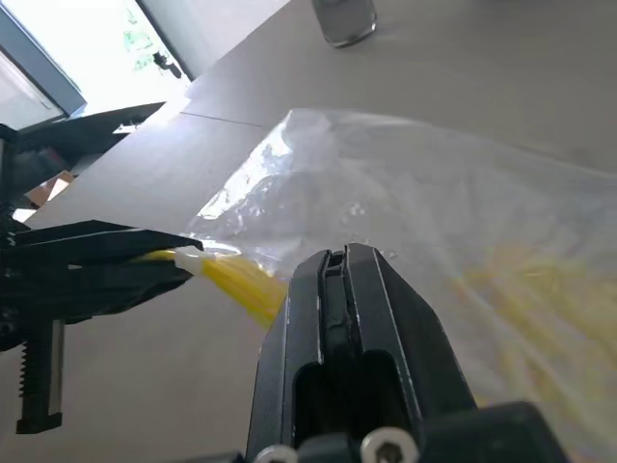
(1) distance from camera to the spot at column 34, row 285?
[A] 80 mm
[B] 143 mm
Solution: B
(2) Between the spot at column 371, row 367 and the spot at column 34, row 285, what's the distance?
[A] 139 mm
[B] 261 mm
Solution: A
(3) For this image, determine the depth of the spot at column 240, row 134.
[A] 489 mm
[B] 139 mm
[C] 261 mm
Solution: A
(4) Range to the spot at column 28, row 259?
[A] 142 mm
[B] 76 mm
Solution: A
